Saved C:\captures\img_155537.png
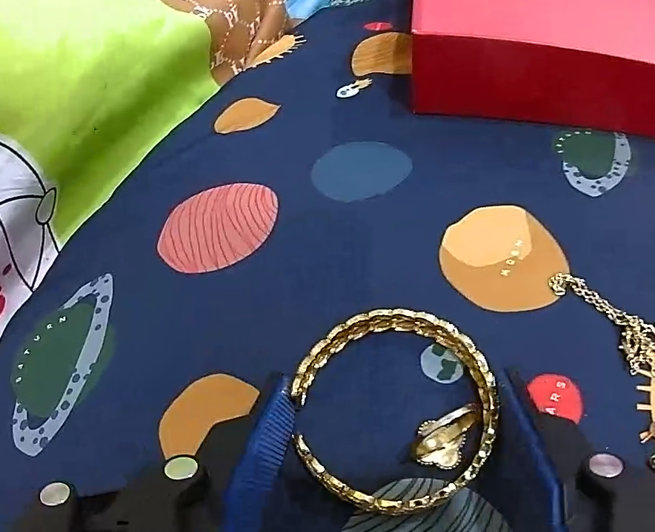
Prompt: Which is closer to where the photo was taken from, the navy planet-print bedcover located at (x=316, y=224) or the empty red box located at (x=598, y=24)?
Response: navy planet-print bedcover

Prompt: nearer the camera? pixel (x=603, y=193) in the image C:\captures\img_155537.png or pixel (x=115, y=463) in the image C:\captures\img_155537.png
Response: pixel (x=115, y=463) in the image C:\captures\img_155537.png

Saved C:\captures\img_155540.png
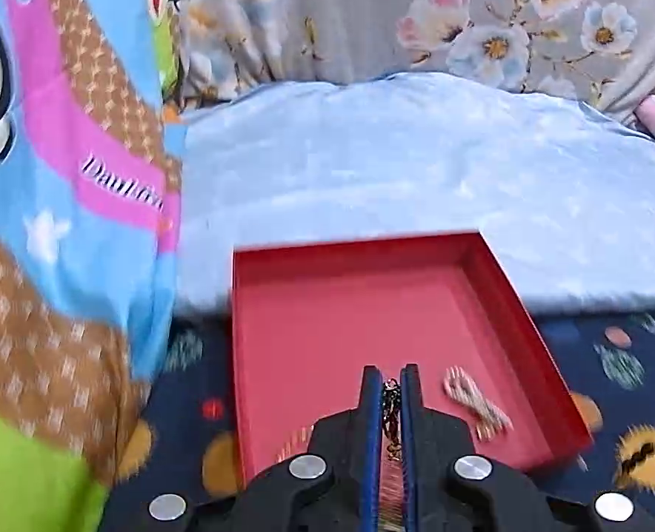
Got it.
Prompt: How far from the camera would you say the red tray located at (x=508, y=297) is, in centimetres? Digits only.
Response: 38.2

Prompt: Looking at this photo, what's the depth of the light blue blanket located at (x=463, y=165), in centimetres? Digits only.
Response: 73.3

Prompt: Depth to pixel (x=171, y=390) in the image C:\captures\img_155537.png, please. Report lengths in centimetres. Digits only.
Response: 13.1

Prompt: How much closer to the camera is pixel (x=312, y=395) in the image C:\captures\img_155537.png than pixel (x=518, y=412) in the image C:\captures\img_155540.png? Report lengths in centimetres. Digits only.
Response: 21.3

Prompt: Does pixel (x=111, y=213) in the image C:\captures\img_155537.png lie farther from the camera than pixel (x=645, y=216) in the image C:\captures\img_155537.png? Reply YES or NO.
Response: YES

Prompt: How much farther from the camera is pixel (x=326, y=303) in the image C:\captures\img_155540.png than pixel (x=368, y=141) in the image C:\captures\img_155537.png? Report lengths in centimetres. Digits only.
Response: 23.1

